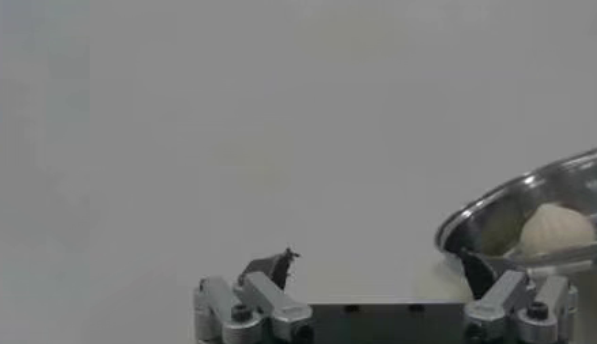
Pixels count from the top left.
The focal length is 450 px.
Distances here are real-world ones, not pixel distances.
the spot at pixel x=502, y=116–the spot at pixel x=547, y=75 distance:
0.098 m
the spot at pixel x=189, y=336–the spot at pixel x=118, y=59 distance:
0.429 m
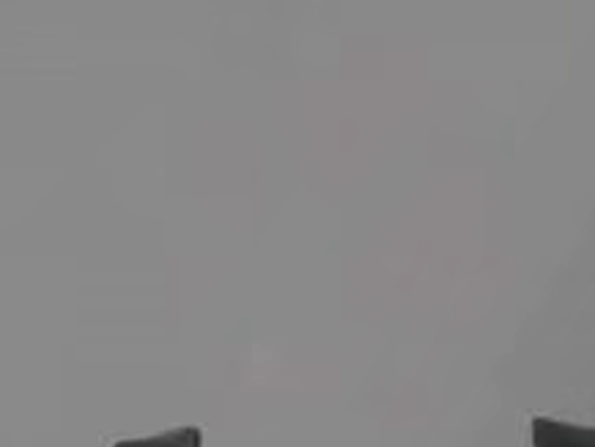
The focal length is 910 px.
the spot at pixel x=23, y=272–the spot at pixel x=363, y=327 distance:
0.196 m
the spot at pixel x=363, y=37–the spot at pixel x=582, y=267 distance:
0.198 m
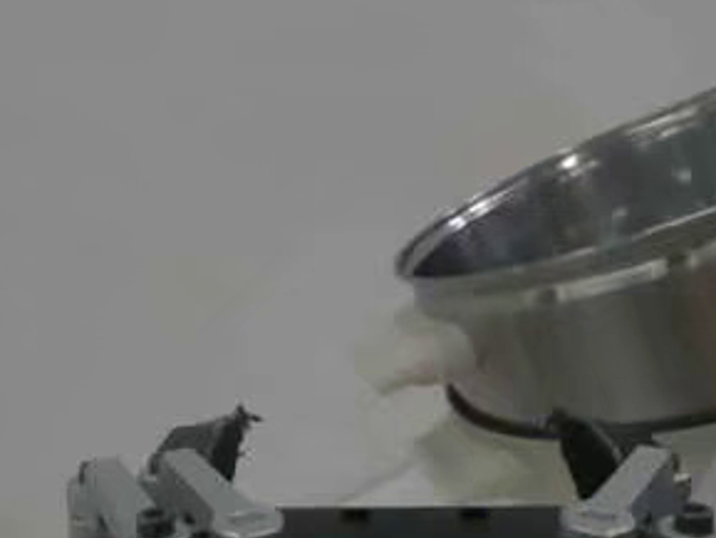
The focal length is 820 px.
the spot at pixel x=419, y=1–the spot at pixel x=281, y=425 distance:
0.381 m
the spot at pixel x=447, y=6–the spot at pixel x=35, y=350 distance:
0.444 m
